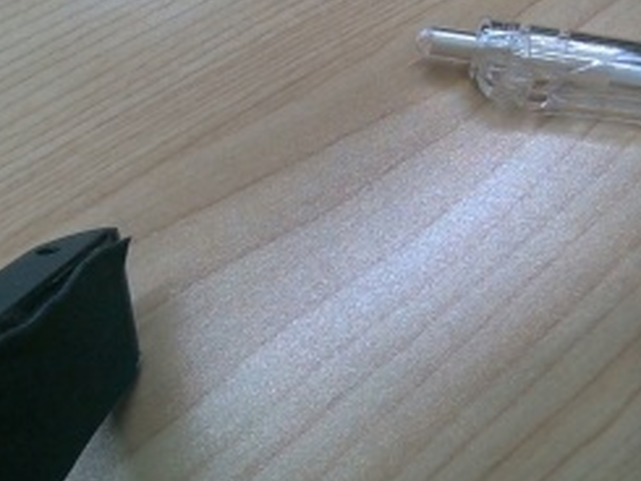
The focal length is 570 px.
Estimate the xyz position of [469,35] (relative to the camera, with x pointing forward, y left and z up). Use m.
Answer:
(0.113, -0.030, 0.041)

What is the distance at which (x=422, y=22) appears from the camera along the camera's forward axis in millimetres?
126

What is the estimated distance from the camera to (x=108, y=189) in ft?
0.374

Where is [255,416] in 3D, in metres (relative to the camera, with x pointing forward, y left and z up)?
(0.094, 0.010, -0.029)

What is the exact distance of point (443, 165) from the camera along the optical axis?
0.362ft

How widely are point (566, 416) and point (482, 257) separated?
0.031m

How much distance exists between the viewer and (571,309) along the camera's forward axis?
0.096 metres

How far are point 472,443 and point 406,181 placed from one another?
0.162 ft

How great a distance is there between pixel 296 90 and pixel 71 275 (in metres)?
0.064

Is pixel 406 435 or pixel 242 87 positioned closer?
pixel 406 435

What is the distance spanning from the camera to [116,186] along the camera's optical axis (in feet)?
0.374

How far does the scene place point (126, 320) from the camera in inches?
3.37

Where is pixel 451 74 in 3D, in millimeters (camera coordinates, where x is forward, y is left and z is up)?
(120, -28, 35)

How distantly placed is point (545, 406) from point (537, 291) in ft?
0.066

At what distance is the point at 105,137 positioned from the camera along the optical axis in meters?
0.119

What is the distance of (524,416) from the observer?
3.53 inches

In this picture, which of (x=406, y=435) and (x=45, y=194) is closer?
(x=406, y=435)

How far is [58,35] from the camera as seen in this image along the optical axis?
0.430 feet

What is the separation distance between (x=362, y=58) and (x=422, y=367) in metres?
0.067
